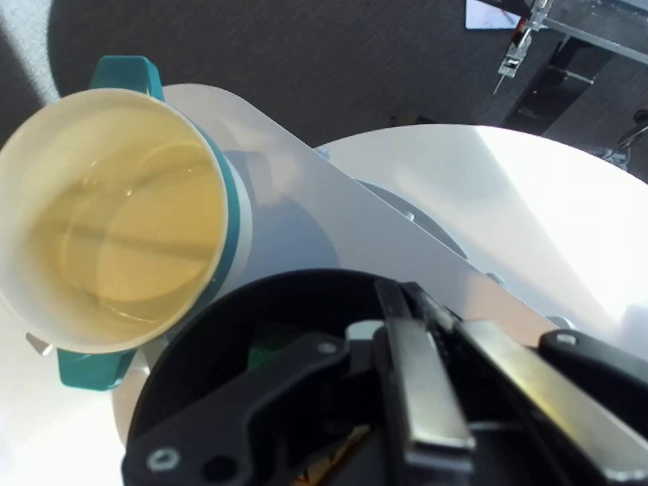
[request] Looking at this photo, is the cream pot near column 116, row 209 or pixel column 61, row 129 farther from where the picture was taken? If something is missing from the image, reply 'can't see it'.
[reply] The cream pot near column 116, row 209
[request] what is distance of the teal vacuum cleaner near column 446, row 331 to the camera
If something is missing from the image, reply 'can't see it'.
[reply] can't see it
